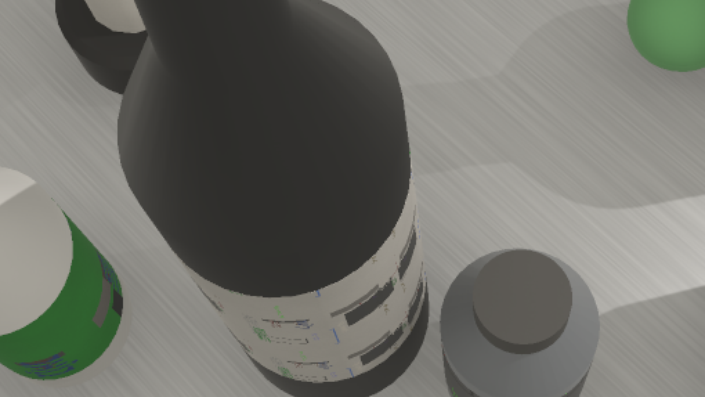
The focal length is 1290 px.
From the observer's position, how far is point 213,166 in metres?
0.300

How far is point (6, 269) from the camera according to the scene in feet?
1.343

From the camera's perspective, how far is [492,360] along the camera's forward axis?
1.346ft

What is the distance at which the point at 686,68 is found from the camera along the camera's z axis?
1.673 ft

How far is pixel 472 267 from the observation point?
0.431 meters

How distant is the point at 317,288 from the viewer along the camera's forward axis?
0.354m

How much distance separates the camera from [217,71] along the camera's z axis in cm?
27.3

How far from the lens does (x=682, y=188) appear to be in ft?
1.685

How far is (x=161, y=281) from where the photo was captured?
520 mm
